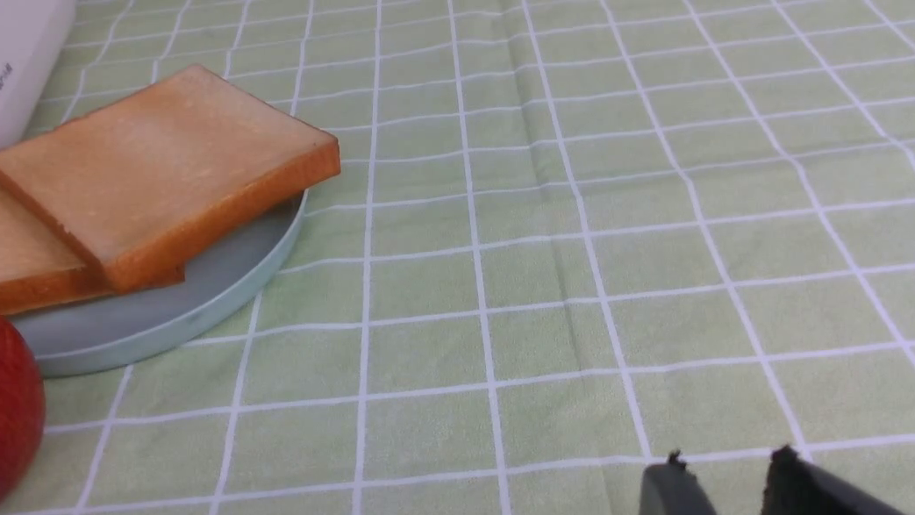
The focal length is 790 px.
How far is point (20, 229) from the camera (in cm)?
34.9
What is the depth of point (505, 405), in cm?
28.1
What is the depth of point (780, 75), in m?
0.41
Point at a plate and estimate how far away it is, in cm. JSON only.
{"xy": [95, 335], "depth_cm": 33.8}
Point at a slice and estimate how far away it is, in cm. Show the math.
Location: (169, 167)
Edge pixels: (49, 228), (296, 118)
Size in the image = sqrt((296 - 49)^2 + (228 - 118)^2) = 270 px
Actual size ≈ 11.8 cm
Distance from the camera = focal length * actual size / size in the image = 790 * 11.8 / 270 = 34.5 cm
